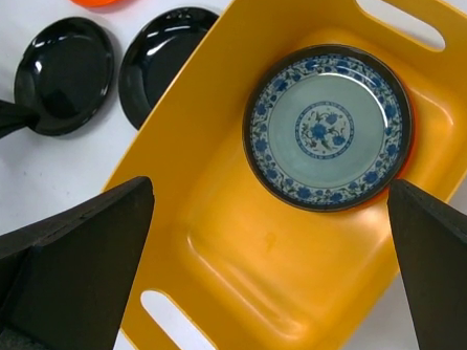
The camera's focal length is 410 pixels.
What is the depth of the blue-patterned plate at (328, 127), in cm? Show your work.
Real size ≈ 14.8 cm
Edges: (276, 194), (379, 62)
Size in the image = sqrt((379 - 276)^2 + (194 - 62)^2) = 167 px
Distance from the camera = focal length * real size / size in the image = 410 * 14.8 / 167 = 36.3 cm
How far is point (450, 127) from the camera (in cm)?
35.5
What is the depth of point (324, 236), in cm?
37.2
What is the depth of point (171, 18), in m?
0.457
